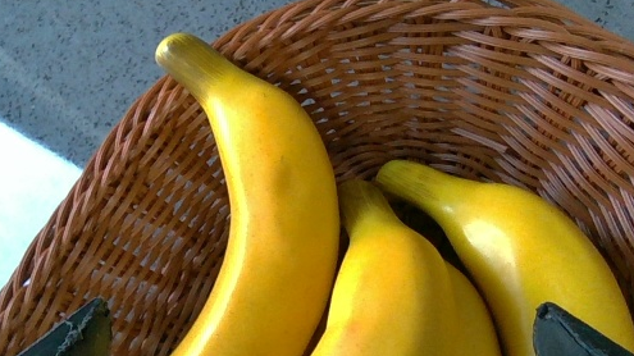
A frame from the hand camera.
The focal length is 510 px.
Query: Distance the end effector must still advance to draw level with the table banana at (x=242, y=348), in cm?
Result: Still 3.7 centimeters.
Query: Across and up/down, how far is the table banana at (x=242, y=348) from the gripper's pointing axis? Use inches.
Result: It's 0.8 inches to the left and 1.9 inches down.
